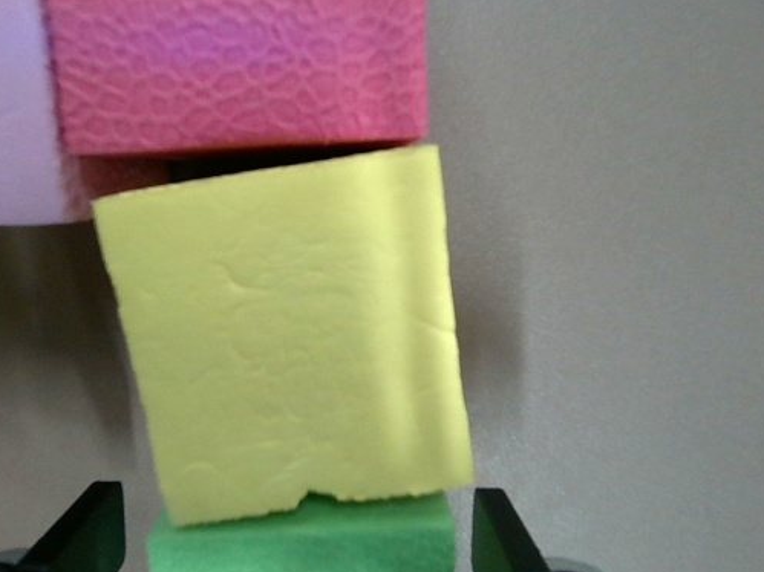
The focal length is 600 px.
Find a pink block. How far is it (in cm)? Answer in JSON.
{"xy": [204, 34], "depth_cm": 9.3}
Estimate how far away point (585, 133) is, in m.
0.151
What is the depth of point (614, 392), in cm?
16.6
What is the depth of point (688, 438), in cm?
16.8
